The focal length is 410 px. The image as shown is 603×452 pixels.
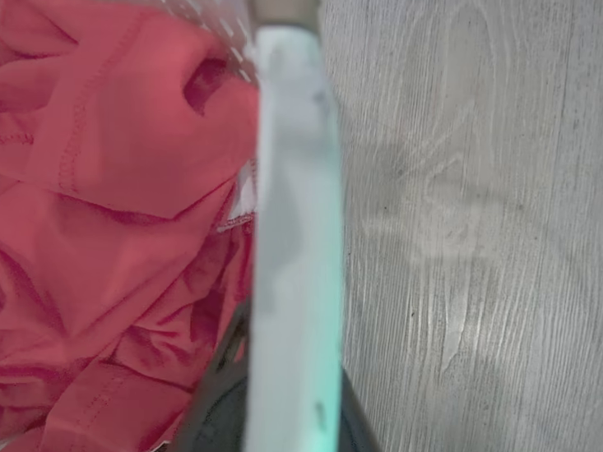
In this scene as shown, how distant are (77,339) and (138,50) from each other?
0.390 ft

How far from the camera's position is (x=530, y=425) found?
309 millimetres

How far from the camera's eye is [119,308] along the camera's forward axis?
164mm

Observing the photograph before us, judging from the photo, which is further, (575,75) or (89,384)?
(575,75)

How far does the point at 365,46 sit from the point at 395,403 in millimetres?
273

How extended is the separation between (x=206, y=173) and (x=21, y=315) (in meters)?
0.097

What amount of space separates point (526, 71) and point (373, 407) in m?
0.274

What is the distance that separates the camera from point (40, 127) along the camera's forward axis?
130 mm

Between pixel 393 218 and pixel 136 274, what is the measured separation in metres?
0.210

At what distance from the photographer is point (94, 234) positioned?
0.151 meters

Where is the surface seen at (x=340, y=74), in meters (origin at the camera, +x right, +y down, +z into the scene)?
(0.029, -0.115, 0.318)

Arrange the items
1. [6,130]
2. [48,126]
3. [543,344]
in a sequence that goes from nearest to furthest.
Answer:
[48,126] < [6,130] < [543,344]

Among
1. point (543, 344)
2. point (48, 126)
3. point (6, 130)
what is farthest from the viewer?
point (543, 344)

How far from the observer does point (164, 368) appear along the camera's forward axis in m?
0.177

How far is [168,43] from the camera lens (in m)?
0.135

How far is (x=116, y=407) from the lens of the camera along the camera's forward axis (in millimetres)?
163

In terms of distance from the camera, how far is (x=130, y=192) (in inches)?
5.55

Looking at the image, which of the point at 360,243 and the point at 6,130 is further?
the point at 360,243

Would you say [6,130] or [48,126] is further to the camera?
[6,130]

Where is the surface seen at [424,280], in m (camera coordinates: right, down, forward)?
(0.091, 0.042, 0.313)

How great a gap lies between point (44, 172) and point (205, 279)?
0.078 m

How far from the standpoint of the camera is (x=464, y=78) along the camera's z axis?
1.027ft

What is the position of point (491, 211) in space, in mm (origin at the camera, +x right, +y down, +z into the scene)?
(138, -10, 311)
